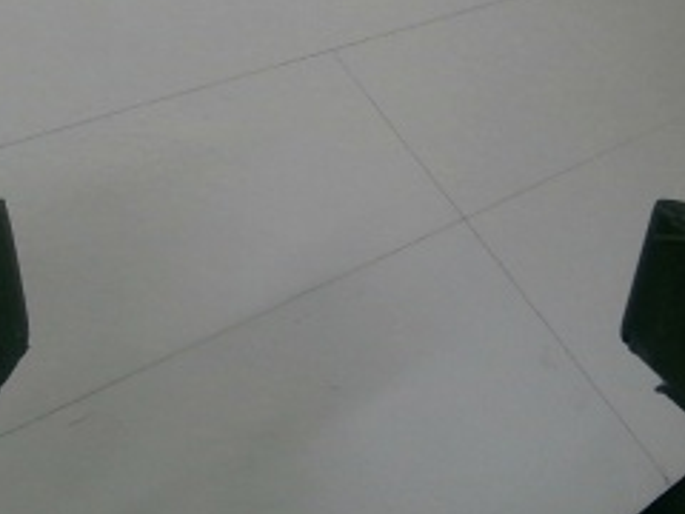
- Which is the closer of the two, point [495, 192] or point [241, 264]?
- Looks like point [241, 264].
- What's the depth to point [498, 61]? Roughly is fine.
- The camera is 11 in from point [498, 61].
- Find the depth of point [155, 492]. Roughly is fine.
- About 6 in from the camera.
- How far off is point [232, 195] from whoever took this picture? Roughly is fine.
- Close to 8 in.
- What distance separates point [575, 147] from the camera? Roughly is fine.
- The depth is 10 in.
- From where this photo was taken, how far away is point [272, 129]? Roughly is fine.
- Estimated at 9 in.
